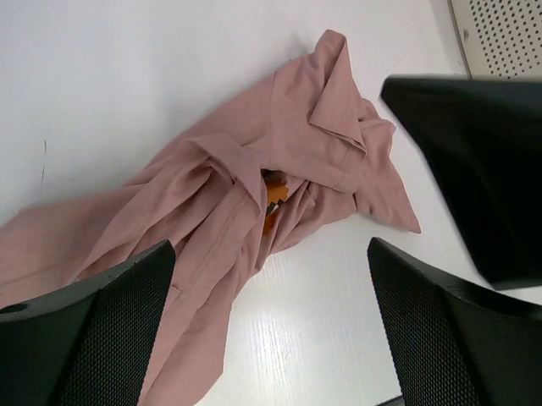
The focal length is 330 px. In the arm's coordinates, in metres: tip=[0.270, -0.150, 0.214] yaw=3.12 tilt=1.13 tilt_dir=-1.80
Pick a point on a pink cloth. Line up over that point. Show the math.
Pink cloth: pixel (303, 124)
Where the gripper would land: (204, 259)
Gap right in the picture: about 0.113 m
Gap up in the picture: about 0.154 m
Picture right, in the arm's axes = (cos(yaw), sin(yaw)) = (cos(3.12), sin(3.12)) = (-1.000, 0.022)
Picture up, in the arm's axes = (-sin(yaw), cos(yaw)) = (-0.022, -1.000)
Move = gap right * picture right + gap up * picture up = 0.113 * (-1.000, 0.022) + 0.154 * (-0.022, -1.000) = (-0.116, -0.152) m
Target = tip + move = (0.270, -0.150) + (-0.116, -0.152) = (0.154, -0.302) m
Length of the move = sqrt((-0.116)^2 + (-0.152)^2) = 0.191 m
Lined up before the move (within 0.02 m)? 0.191 >= 0.02, so no
